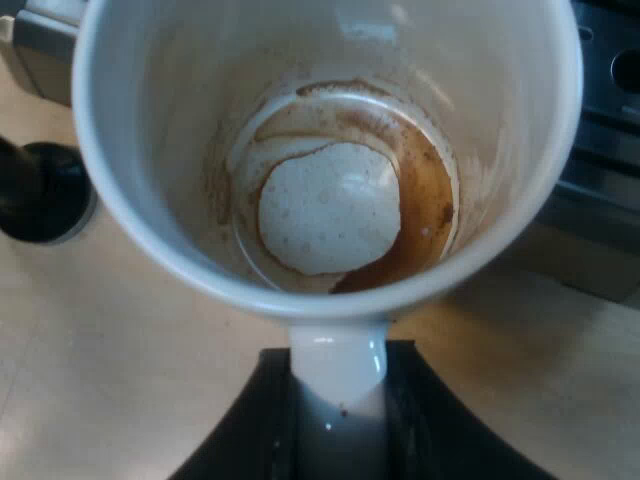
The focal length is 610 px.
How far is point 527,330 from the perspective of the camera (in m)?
0.273

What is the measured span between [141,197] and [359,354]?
48 millimetres

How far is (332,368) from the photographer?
0.101 metres

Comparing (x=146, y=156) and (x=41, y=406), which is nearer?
(x=146, y=156)

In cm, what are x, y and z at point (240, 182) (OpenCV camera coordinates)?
(-2.3, -1.8, 15.9)

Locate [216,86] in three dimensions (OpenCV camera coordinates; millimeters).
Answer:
(-26, -38, 142)

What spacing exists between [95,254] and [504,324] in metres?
0.196

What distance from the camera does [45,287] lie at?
29.7 centimetres

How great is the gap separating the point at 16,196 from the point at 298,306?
228mm

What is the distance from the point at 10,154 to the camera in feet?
0.853

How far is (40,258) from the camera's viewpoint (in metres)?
0.300

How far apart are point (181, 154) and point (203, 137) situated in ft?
0.033

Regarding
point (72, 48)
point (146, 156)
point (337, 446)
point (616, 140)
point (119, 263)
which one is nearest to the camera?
point (337, 446)

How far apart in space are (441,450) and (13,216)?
0.905 ft

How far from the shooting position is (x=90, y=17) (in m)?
0.102

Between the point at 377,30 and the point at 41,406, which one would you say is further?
the point at 41,406

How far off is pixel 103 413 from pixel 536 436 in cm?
19.2

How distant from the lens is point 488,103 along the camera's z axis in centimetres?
13.3

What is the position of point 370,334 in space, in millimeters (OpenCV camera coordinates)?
(7, 14, 104)

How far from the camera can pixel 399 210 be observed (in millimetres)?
162

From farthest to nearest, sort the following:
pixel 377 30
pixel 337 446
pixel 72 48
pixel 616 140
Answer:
pixel 72 48
pixel 616 140
pixel 377 30
pixel 337 446

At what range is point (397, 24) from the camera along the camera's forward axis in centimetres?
13.9

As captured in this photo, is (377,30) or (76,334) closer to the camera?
(377,30)
